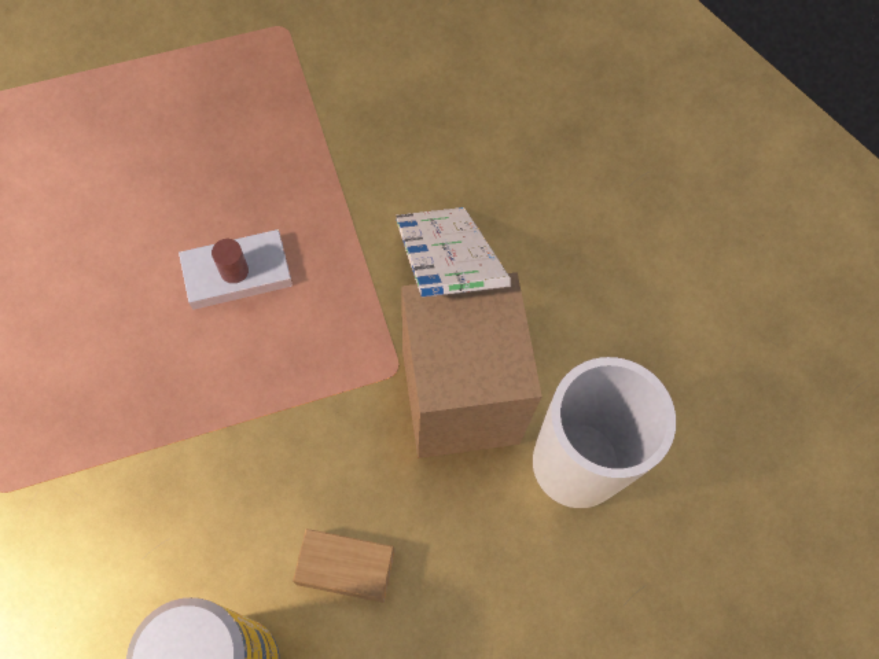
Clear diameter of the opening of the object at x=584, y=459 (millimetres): 57 millimeters
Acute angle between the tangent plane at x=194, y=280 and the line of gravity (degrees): 90 degrees
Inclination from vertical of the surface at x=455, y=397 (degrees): 90 degrees
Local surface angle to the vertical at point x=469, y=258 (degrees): 43 degrees
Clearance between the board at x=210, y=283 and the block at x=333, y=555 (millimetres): 167 millimeters
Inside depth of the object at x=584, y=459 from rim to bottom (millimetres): 104 millimeters
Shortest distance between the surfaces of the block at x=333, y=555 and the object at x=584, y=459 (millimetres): 99 millimeters
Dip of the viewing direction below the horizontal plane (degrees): 68 degrees
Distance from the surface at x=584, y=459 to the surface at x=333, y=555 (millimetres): 164 millimeters
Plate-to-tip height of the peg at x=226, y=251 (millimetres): 29 millimeters
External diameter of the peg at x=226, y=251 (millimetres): 19 millimeters
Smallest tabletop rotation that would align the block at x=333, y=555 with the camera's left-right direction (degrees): 11 degrees
